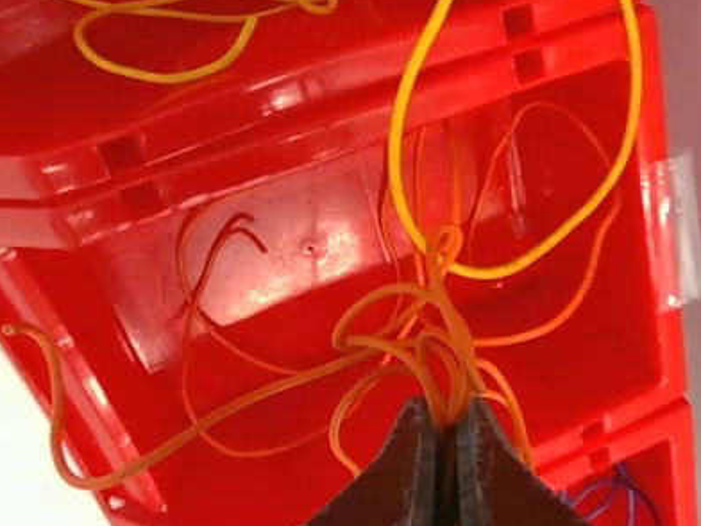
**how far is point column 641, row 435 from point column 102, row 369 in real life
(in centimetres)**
~16.0 cm

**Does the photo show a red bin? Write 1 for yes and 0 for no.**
1

